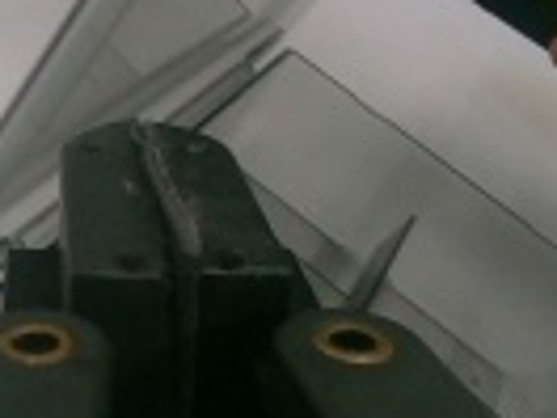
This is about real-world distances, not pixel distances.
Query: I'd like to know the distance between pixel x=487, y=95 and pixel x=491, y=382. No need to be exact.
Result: 21 cm.
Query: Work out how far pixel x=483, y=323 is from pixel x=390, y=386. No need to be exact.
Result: 24 cm.
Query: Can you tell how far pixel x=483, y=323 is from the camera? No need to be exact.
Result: 31 cm.
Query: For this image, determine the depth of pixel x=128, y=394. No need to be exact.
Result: 8 cm.
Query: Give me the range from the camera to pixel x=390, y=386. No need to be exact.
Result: 7 cm.
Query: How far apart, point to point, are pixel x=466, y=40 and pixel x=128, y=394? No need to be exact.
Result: 47 cm.
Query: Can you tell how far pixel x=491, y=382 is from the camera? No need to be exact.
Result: 30 cm.
